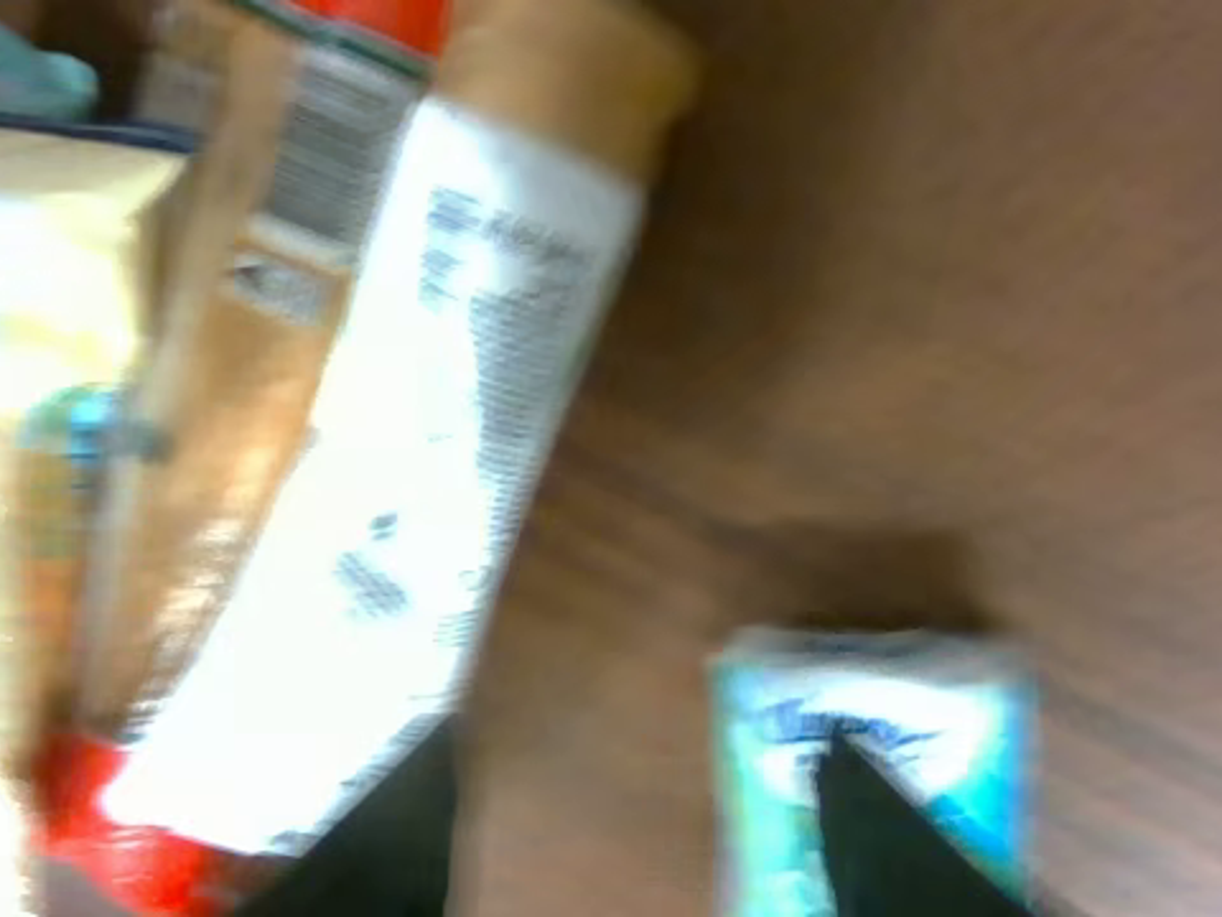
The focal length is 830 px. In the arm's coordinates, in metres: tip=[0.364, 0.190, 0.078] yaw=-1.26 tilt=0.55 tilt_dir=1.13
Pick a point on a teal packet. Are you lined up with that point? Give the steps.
Teal packet: at (922, 696)
Going straight down, the gripper lands at: (806, 599)
Offset right in the picture ≈ 0.027 m
Offset up in the picture ≈ -0.009 m
Picture right, in the arm's axes = (cos(yaw), sin(yaw)) = (cos(-1.26), sin(-1.26)) = (0.306, -0.952)
Picture up, in the arm's axes = (-sin(yaw), cos(yaw)) = (0.952, 0.306)
Move = offset right × picture right + offset up × picture up = 0.027 × (0.306, -0.952) + (-0.009) × (0.952, 0.306) = (0.000, -0.028) m
Target = tip + move = (0.364, 0.190) + (0.000, -0.028) = (0.364, 0.162) m
Length of the move = √(0.000² + (-0.028)²) = 0.028 m
Lined up (within 0.02 m)? 0.028 ≥ 0.02, so no
